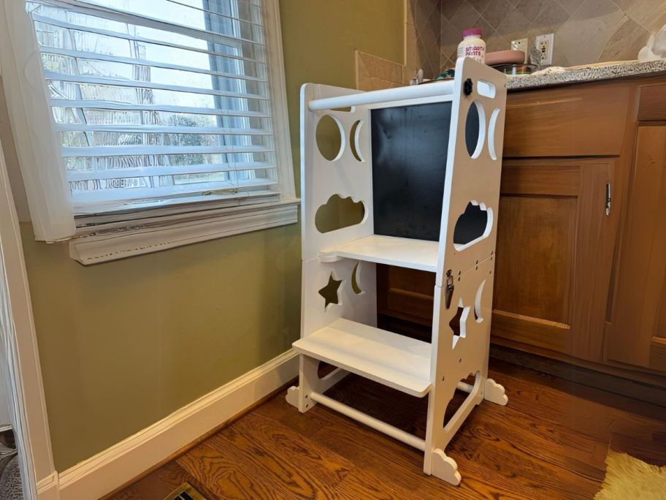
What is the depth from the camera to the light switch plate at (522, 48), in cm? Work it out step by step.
Edges: (524, 38), (524, 61)
True size parallel to the image plane ≈ 9.8 cm
Size in pixels = 61 − 38 = 23 px
Focal length ≈ 420 px
Distance from the camera = focal length × true size ÷ size in pixels = 420 × 9.8 ÷ 23 = 179.0 cm
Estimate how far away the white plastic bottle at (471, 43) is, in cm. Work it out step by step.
Edges: (477, 28), (477, 61)
True size parallel to the image plane ≈ 12.1 cm
Size in pixels = 61 − 28 = 33 px
Distance from the camera = focal length × true size ÷ size in pixels = 420 × 12.1 ÷ 33 = 154.0 cm
